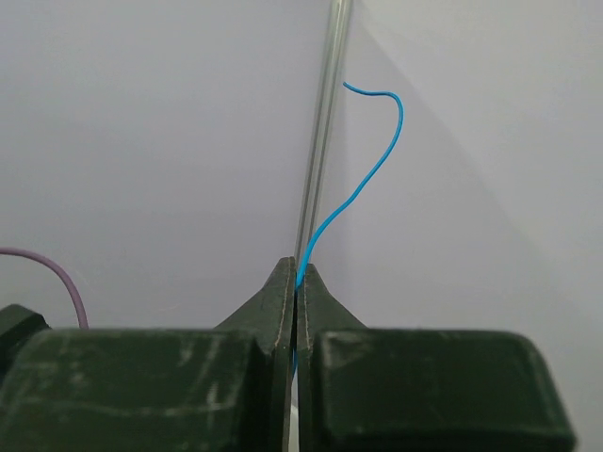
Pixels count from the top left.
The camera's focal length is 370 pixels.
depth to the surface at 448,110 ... 61cm
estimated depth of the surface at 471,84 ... 58cm
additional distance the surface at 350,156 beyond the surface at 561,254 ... 26cm
